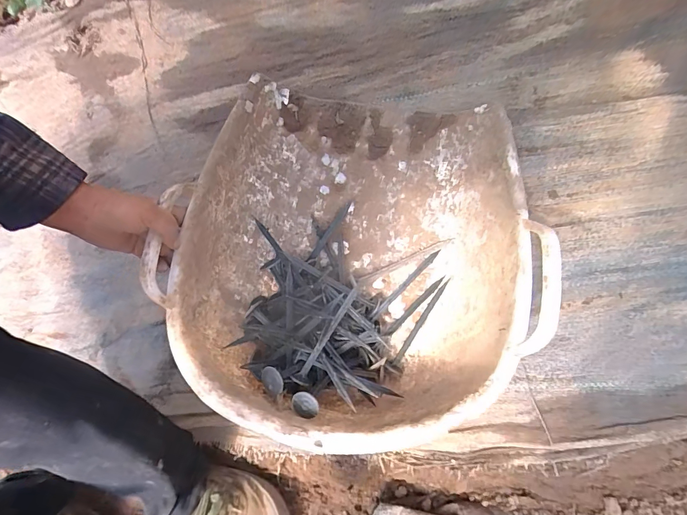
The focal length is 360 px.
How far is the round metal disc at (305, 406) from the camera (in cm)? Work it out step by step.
Edges: (291, 405), (319, 405)
Physical span ≈ 3.0 cm
Apparent span = 319 − 291 = 28 px
Depth = focal length × physical span ÷ apparent span = 360 × 3.0 ÷ 28 = 38.6 cm
